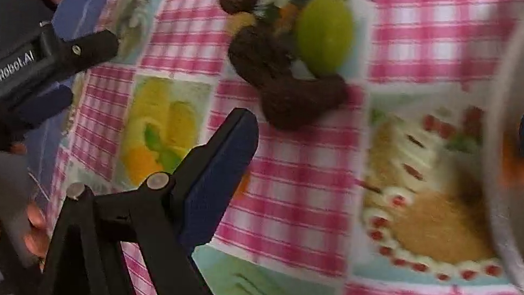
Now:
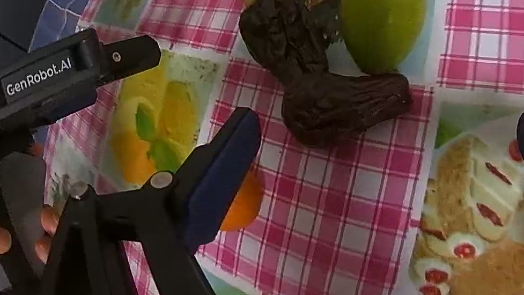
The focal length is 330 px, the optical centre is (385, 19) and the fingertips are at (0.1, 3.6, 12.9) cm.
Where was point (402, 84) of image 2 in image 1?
[340, 83]
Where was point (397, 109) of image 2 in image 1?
[338, 99]
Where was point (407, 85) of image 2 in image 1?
[344, 83]
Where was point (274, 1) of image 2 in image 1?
[250, 33]
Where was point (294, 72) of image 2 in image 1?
[267, 81]
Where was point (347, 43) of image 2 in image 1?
[302, 59]
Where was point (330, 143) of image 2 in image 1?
[295, 131]
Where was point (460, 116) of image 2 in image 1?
[384, 103]
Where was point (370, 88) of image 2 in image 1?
[319, 88]
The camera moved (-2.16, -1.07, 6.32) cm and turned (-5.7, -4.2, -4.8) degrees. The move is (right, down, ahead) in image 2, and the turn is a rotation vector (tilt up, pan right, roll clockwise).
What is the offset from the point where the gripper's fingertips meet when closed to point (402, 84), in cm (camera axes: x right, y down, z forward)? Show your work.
In image 1: (340, 83)
Lens distortion: small
Without the rotation = (340, 83) rotated by (5.7, 4.2, 4.8) degrees = (361, 46)
Shift in x = 361 − 402 = -41 px
Pixels from centre = 361 − 385 = -24 px
Depth = (focal length × move right − pixels from centre × move ahead) / shift = (330 × (-2.16) − (-24) × 6.32) / (-41) = (-712.8 − (-151.68)) / (-41) = -561.12 / (-41) = 13.7 cm
Right of the camera = (x − centre x) × depth / focal length = (402 − 385) × 13.7 / 330 = 0.7 cm
Down from the camera = (y − centre y) × depth / focal length = (84 − 19) × 13.7 / 330 = 2.7 cm
Offset = (right, down, depth) − fingertips = (0.7, 2.7, 13.7) − (0.1, 3.6, 12.9) = (0.6, -0.9, 0.8) cm
If I closed now, would that point be between the fingertips? maybe
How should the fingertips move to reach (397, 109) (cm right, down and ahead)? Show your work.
In image 1: (338, 99)
Lens distortion: small
Without the rotation = (338, 99) rotated by (5.7, 4.2, 4.8) degrees = (358, 61)
Shift in y = 61 − 109 = -48 px
Pixels from centre = 61 − 19 = 42 px
Depth = (focal length × move down − pixels from centre × move ahead) / shift = (330 × (-1.07) − 42 × 6.32) / (-48) = (-353.1 − 265.44) / (-48) = -618.54 / (-48) = 12.9 cm
Right of the camera = (x − centre x) × depth / focal length = (397 − 385) × 12.9 / 330 = 0.5 cm
Down from the camera = (y − centre y) × depth / focal length = (109 − 19) × 12.9 / 330 = 3.5 cm
Offset = (right, down, depth) − fingertips = (0.5, 3.5, 12.9) − (0.1, 3.6, 12.9) = (0.4, -0.1, 0.0) cm
If I closed now, would that point be between the fingertips? yes
